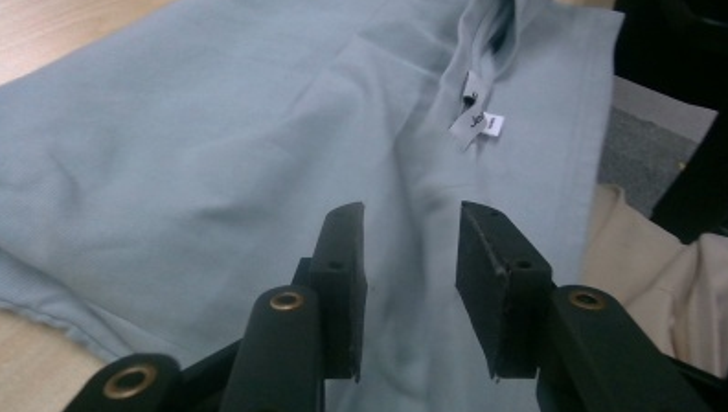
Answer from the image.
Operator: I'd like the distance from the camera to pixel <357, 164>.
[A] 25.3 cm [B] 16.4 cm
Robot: B
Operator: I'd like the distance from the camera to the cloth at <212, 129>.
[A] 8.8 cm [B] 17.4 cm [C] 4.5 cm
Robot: B
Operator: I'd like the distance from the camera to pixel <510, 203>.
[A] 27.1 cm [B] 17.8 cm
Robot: B
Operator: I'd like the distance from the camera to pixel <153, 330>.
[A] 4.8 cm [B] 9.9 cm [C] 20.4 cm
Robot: B
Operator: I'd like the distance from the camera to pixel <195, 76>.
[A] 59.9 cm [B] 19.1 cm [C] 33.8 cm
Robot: B
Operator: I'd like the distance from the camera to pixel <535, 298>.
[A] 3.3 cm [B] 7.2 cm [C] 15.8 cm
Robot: B
